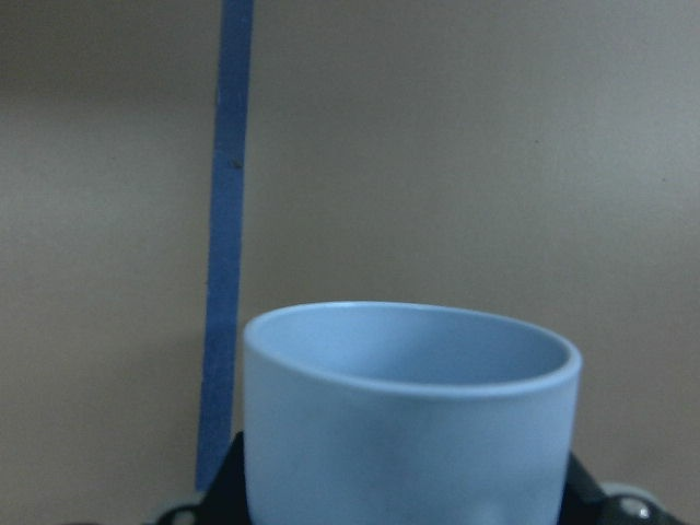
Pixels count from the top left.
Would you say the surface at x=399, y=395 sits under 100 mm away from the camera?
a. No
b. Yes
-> b.
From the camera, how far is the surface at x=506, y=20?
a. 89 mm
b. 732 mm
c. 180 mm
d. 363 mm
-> c.
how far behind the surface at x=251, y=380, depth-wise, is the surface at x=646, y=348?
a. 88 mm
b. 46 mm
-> a.
